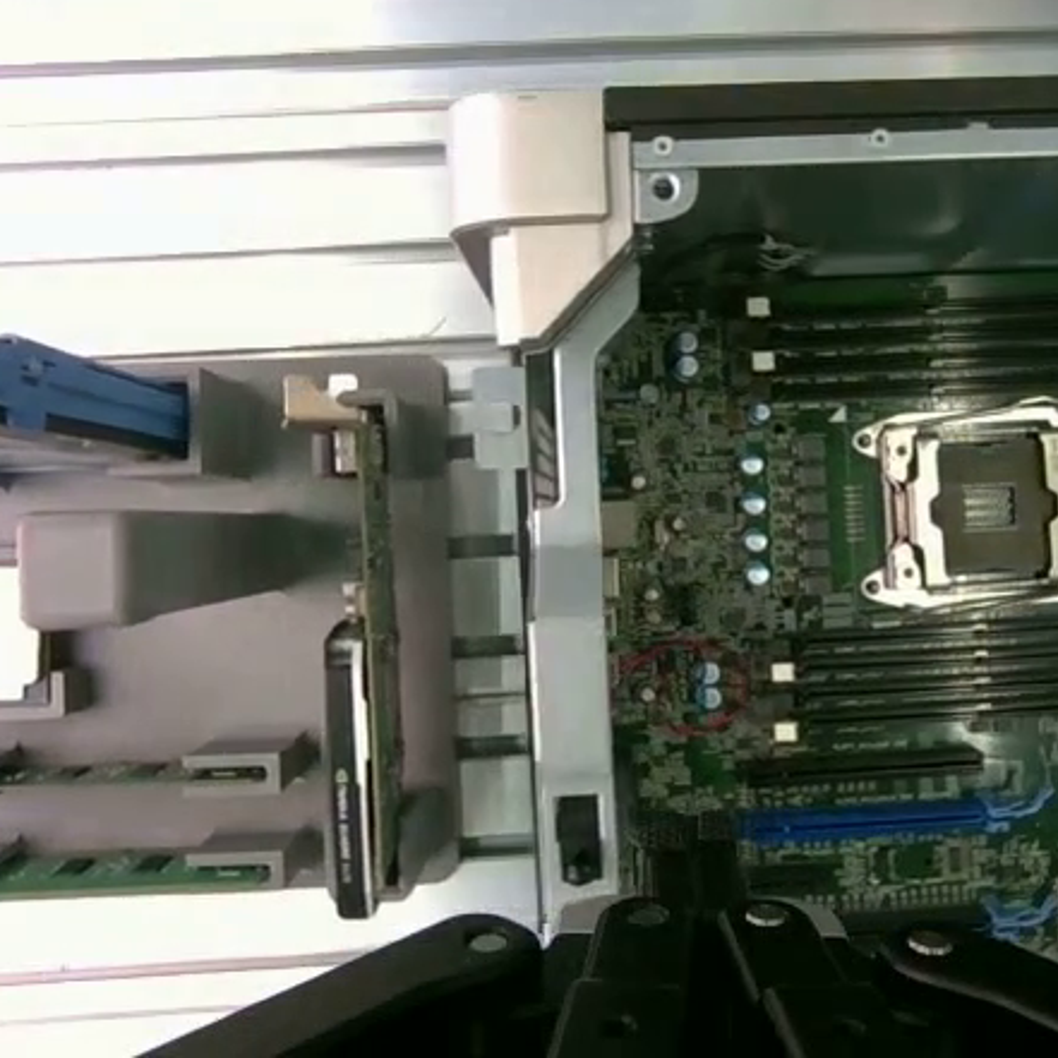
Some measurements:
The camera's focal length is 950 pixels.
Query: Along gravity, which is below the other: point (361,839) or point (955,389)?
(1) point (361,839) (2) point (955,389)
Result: 2
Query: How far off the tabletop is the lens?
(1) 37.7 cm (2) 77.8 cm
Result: 1
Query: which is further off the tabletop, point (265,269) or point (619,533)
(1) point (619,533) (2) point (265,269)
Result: 1
